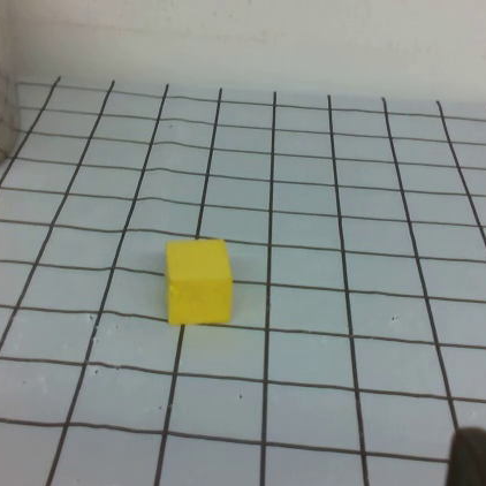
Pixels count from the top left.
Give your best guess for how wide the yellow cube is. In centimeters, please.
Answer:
3.7 centimetres
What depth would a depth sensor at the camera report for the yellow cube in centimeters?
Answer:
39.5 centimetres
